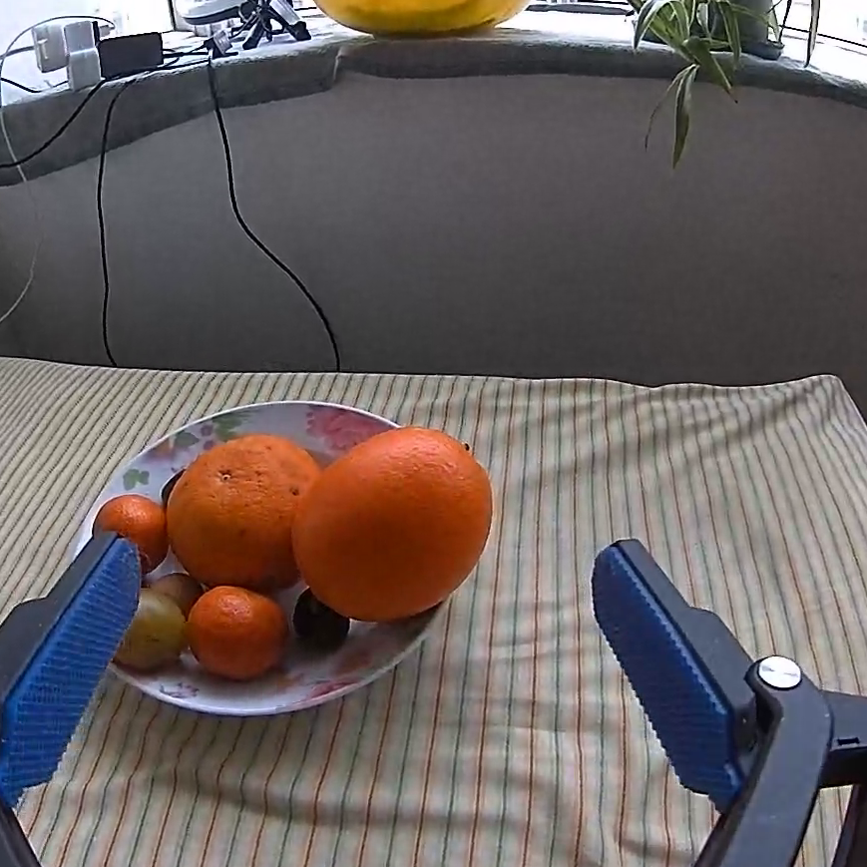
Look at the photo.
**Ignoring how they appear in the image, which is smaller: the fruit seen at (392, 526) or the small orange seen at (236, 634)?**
the small orange

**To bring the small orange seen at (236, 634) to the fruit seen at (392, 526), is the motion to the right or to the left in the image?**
right

